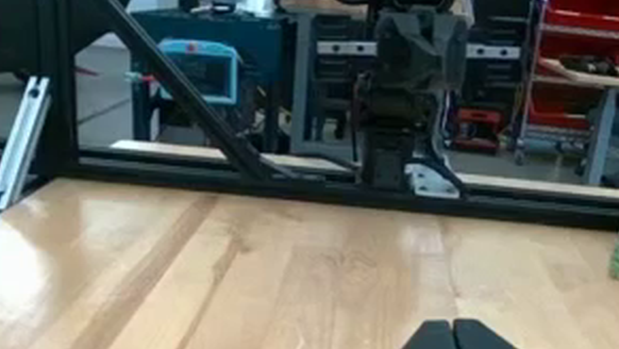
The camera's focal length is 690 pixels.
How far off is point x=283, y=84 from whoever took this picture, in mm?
Around 2783 mm
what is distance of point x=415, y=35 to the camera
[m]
Around 0.538 m
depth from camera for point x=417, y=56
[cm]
Around 52.9 cm
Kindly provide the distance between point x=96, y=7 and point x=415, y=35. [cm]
Around 35.1 cm
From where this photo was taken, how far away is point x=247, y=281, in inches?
Around 21.5 in
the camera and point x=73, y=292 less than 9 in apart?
No
